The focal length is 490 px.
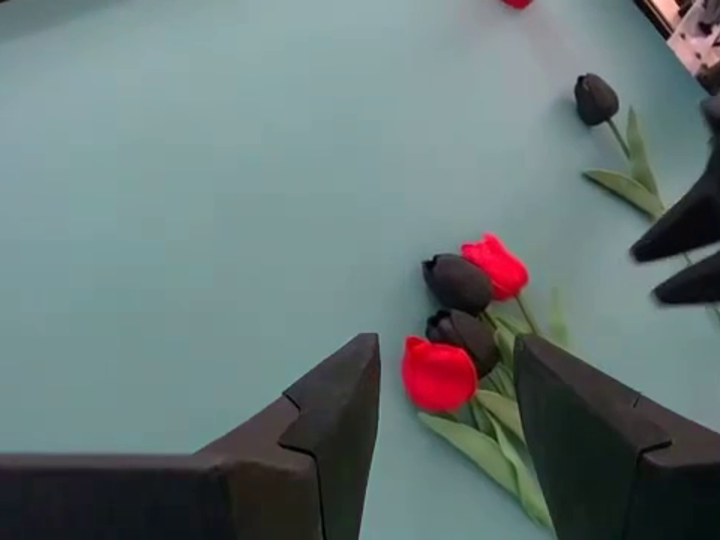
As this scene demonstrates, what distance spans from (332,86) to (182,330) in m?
0.187

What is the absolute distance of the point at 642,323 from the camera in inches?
14.95

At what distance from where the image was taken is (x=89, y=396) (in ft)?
0.720

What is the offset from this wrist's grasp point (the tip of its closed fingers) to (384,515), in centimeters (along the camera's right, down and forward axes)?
(-0.8, 10.7, 14.2)

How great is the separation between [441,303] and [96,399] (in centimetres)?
18.1

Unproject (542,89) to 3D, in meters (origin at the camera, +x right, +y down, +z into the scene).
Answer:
(0.164, -0.163, 0.424)

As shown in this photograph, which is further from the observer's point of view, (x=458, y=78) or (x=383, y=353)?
(x=458, y=78)

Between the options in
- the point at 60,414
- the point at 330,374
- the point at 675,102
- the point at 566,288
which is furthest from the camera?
the point at 675,102

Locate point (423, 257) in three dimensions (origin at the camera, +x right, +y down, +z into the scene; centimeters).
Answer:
(4.2, -0.8, 31.3)

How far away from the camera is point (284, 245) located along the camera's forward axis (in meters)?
0.278

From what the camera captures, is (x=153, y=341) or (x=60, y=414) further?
(x=153, y=341)

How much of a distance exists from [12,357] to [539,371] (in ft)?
0.717

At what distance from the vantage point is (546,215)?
0.374 meters

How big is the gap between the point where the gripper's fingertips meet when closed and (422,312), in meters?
0.192

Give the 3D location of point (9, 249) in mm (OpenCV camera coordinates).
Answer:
(-152, -9, 227)

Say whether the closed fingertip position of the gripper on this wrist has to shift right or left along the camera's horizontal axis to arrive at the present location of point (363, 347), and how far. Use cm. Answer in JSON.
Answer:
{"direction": "left", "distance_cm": 2.0}

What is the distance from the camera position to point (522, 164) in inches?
15.01

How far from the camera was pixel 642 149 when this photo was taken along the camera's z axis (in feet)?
1.403

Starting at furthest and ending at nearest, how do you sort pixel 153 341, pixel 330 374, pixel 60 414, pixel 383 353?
pixel 383 353 → pixel 153 341 → pixel 60 414 → pixel 330 374

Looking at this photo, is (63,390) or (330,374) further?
(63,390)

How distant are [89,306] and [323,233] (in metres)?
0.123

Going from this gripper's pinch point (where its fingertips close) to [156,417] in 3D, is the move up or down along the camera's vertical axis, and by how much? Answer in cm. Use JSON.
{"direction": "down", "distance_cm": 4.6}

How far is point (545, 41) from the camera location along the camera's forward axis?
17.69 inches

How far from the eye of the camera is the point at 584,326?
0.352 meters

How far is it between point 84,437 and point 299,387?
0.590 feet

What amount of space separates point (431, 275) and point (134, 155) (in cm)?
17.2

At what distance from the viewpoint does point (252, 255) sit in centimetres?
26.9
